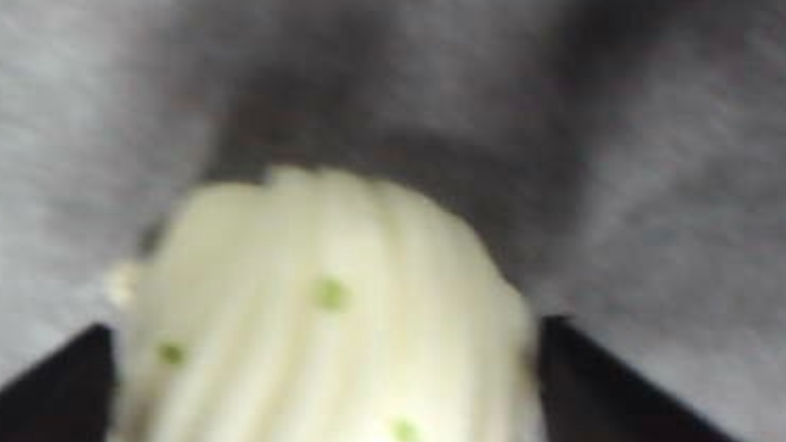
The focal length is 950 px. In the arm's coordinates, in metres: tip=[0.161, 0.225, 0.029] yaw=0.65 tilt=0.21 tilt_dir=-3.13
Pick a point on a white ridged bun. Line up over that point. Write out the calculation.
White ridged bun: at (325, 419)
Where the gripper would land: (329, 353)
Gap right in the picture: about 0.003 m
Gap up in the picture: about 0.005 m (measured in the arm's xy plane; from this camera angle, the point appears below the landing spot)
Picture right, in the arm's axes = (cos(yaw), sin(yaw)) = (cos(0.65), sin(0.65)) = (0.796, 0.605)
Picture up, in the arm's axes = (-sin(yaw), cos(yaw)) = (-0.605, 0.796)
Move = gap right * picture right + gap up * picture up = 0.003 * (0.796, 0.605) + 0.005 * (-0.605, 0.796) = (-0.001, 0.006) m
New position = tip + move = (0.161, 0.225) + (-0.001, 0.006) = (0.160, 0.231) m
Length of the move = sqrt((-0.001)^2 + 0.006^2) = 0.006 m
Lined up already (within 0.02 m)? 0.006 < 0.02, so yes
